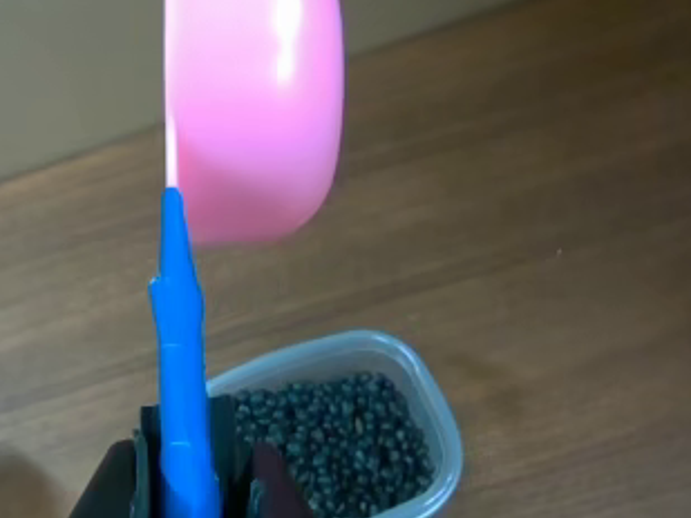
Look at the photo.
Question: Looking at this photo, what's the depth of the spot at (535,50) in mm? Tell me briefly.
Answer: Estimated at 686 millimetres.

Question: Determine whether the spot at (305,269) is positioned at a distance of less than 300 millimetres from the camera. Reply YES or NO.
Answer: NO

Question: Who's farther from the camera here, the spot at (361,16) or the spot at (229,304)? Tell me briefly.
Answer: The spot at (361,16) lies farther out.

